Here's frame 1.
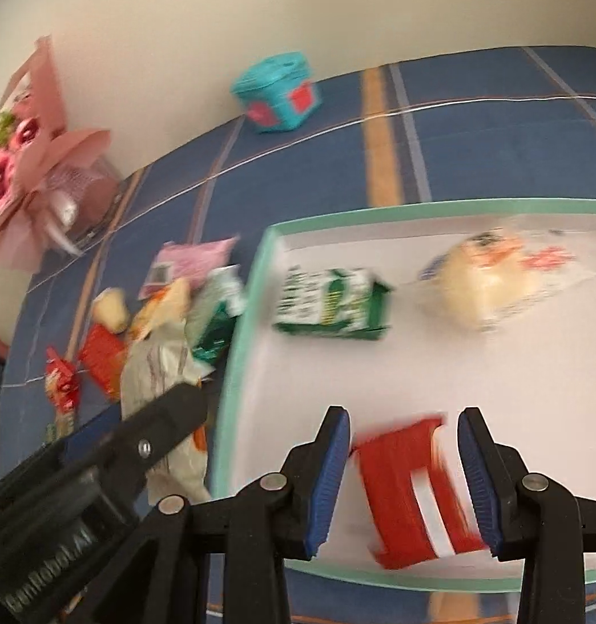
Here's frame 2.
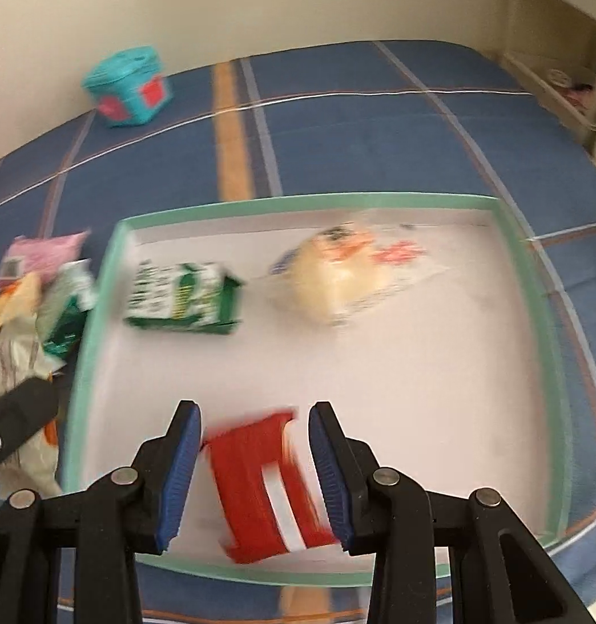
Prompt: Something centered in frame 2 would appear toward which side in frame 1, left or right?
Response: Right.

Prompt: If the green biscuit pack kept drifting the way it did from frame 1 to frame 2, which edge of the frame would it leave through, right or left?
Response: Left.

